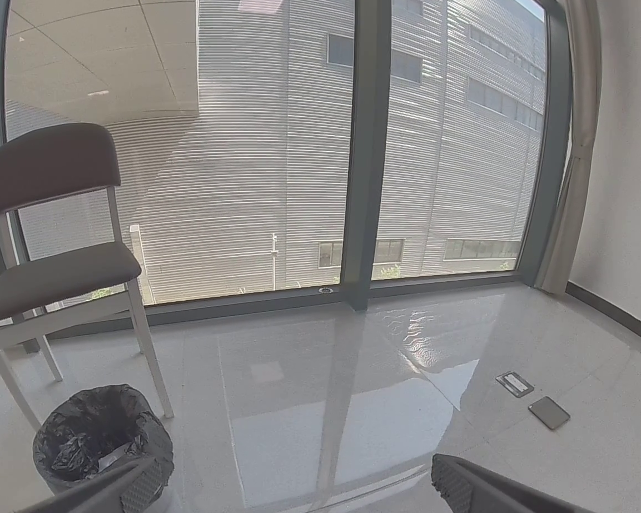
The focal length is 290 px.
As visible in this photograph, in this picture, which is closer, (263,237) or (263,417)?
(263,417)

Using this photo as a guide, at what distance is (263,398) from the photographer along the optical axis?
0.759m

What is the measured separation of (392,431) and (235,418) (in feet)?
1.430

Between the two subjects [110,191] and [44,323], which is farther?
[110,191]

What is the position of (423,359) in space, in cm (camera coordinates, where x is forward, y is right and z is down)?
(99.3, 38.9, 36.8)

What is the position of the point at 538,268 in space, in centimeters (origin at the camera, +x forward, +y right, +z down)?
(185.1, 159.5, 2.0)

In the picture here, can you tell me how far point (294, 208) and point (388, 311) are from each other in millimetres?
646

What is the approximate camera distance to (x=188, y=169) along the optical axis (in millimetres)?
1050

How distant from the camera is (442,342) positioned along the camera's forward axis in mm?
1115

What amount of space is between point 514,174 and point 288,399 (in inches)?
75.60

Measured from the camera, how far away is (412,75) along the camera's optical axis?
4.169 ft

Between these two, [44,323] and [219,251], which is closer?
[44,323]

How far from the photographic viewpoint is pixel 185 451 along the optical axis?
551 millimetres

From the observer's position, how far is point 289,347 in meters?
1.021

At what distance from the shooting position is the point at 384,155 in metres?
1.164

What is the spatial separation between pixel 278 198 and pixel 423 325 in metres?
0.845

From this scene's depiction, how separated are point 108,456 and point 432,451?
0.757 meters

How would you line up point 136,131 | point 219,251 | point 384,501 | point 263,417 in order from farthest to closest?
point 219,251 > point 136,131 > point 263,417 > point 384,501

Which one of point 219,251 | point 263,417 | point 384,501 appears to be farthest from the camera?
point 219,251

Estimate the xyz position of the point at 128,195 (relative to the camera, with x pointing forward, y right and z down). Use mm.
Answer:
(982, -730, -264)

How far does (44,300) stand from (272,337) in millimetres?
793

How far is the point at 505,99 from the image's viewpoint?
1.515 meters

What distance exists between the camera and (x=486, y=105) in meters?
1.477
